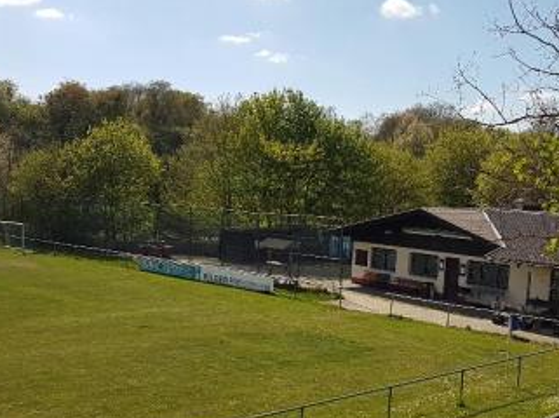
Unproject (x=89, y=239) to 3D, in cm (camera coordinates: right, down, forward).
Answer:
(-1422, 231, 5853)

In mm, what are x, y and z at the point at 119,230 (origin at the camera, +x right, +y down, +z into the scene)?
(-11995, 1656, 58546)

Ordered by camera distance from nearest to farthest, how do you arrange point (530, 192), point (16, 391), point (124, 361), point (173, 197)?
point (530, 192) → point (16, 391) → point (124, 361) → point (173, 197)

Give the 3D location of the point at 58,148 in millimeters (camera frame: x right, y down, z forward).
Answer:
(-18080, -4860, 64488)

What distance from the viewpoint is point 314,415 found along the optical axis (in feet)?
60.8

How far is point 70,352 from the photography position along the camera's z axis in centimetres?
2507

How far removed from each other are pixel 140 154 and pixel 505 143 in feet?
185

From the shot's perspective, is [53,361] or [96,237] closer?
[53,361]

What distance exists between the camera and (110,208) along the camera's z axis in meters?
59.2

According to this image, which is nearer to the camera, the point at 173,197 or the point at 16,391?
the point at 16,391

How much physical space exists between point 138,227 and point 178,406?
40017 millimetres

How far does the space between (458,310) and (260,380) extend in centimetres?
1857

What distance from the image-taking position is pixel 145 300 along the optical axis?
36.7 m

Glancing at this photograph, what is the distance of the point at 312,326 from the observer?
3193 centimetres

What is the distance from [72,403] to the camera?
1934 cm

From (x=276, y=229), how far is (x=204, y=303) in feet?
56.6

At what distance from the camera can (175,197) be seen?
2927 inches

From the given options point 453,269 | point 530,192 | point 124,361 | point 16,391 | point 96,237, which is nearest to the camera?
point 530,192

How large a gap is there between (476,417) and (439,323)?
16493mm

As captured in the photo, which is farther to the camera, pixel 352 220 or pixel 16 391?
pixel 352 220

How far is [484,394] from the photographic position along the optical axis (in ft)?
68.4

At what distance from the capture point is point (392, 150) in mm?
70659

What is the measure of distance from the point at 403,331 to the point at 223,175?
35.0 m
